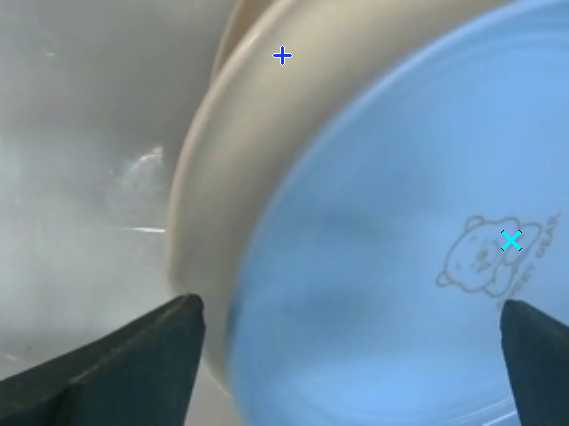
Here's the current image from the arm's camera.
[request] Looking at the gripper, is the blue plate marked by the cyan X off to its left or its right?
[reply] right
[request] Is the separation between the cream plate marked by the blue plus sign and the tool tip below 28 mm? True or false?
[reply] false
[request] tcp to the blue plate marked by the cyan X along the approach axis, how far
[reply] 49 mm
